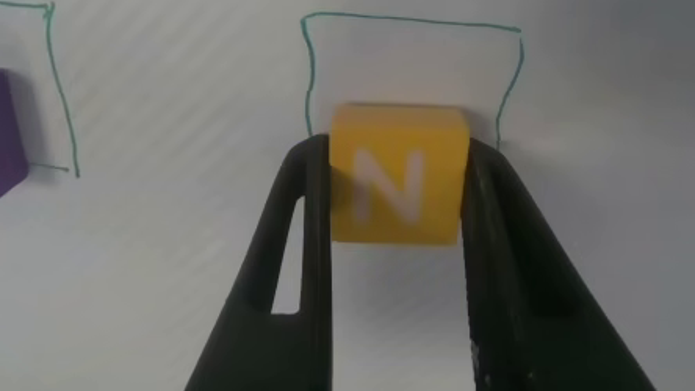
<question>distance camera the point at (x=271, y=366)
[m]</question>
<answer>Around 0.072 metres.</answer>
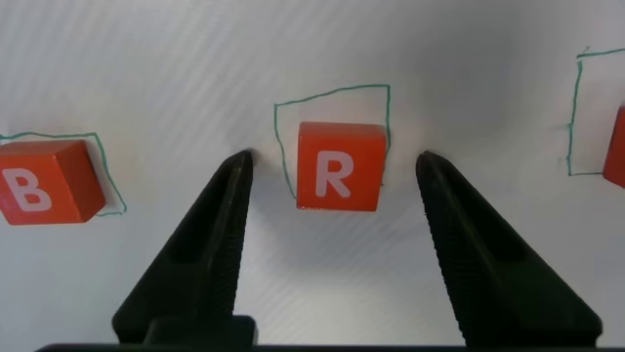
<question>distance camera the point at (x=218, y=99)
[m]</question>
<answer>Around 0.114 metres.</answer>
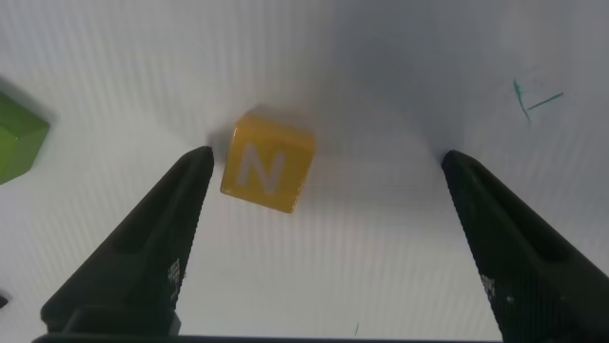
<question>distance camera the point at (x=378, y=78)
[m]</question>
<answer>Around 0.110 metres.</answer>
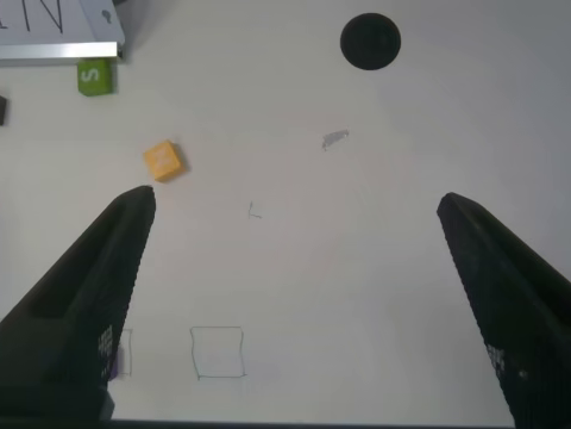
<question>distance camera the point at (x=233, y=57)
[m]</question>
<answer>Around 0.387 metres.</answer>
